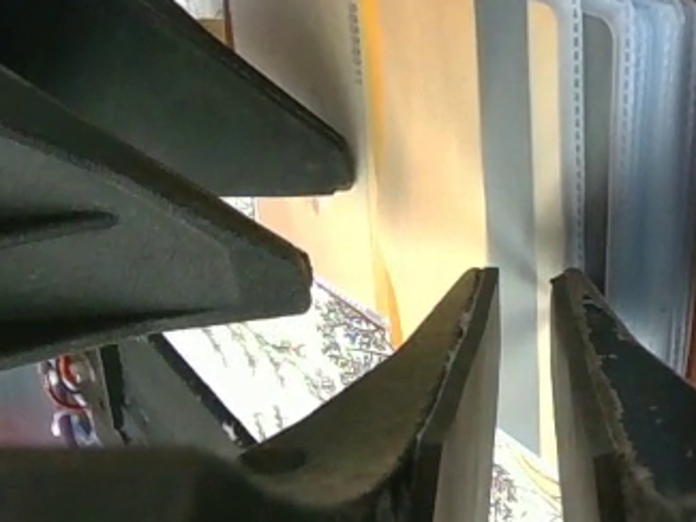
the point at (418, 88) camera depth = 17.0 centimetres
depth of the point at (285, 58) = 21.3 centimetres
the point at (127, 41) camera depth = 19.3 centimetres
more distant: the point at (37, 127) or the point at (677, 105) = the point at (37, 127)
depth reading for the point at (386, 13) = 17.1 centimetres
